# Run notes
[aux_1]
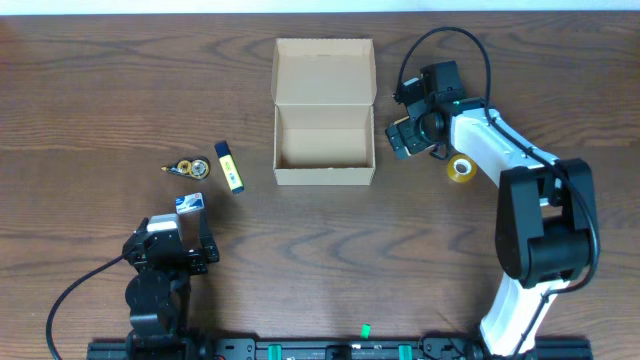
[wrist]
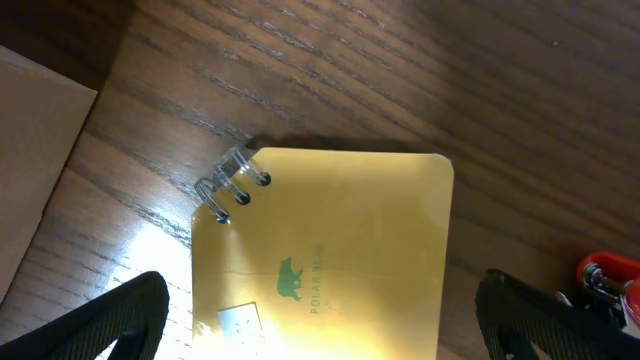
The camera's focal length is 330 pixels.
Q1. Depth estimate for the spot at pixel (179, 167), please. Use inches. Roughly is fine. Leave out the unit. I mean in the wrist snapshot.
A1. 4

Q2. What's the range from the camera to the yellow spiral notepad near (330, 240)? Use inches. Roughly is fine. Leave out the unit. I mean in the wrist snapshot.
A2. 4

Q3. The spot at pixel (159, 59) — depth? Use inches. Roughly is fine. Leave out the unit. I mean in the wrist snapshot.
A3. 4

